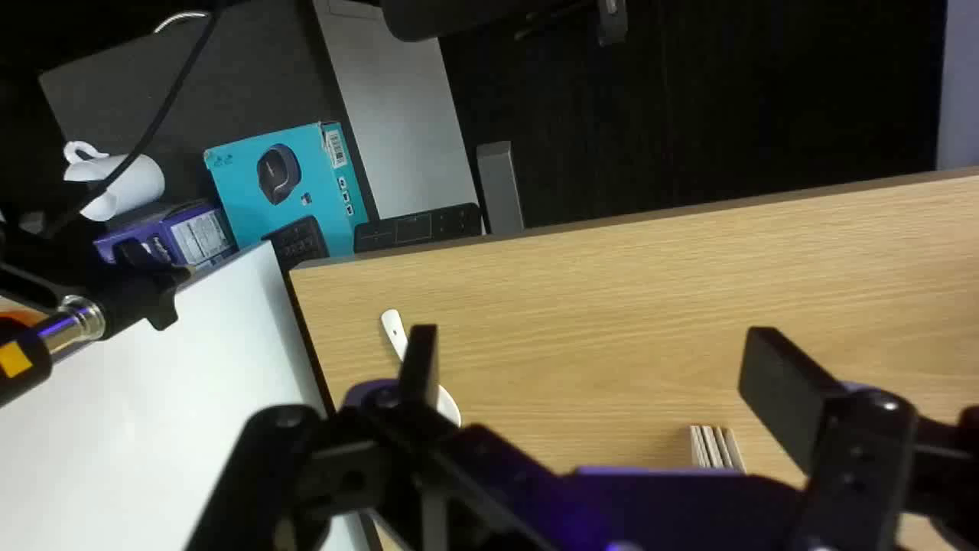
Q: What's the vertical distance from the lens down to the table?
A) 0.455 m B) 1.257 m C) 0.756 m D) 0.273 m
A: A) 0.455 m
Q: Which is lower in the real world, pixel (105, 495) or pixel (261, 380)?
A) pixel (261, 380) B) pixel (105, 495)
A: A) pixel (261, 380)
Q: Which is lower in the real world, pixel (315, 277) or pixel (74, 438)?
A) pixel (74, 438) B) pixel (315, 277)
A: B) pixel (315, 277)
